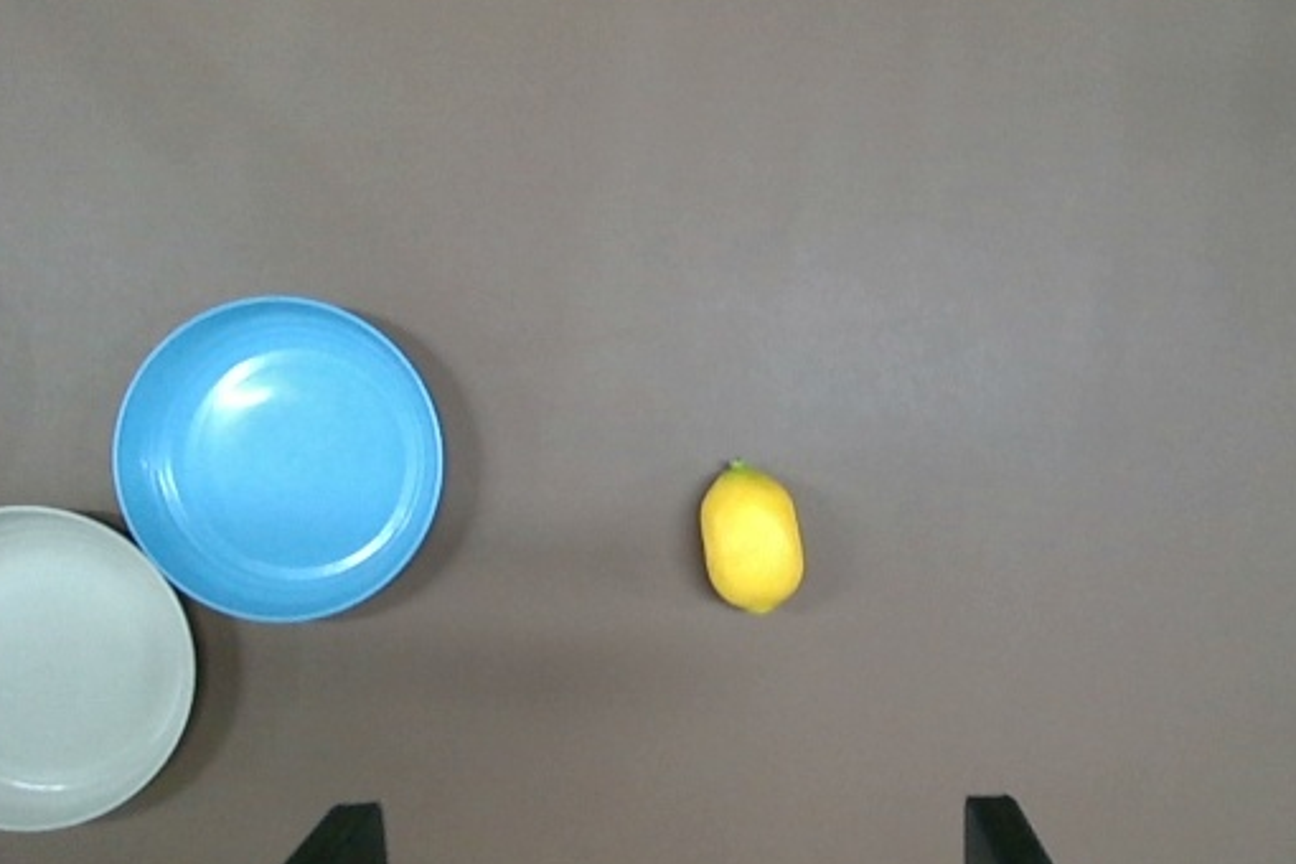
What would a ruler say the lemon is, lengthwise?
9.3 cm.
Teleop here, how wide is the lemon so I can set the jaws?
6.2 cm.
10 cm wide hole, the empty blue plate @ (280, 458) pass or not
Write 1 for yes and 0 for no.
0
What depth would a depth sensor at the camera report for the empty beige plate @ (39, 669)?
60.5 cm.
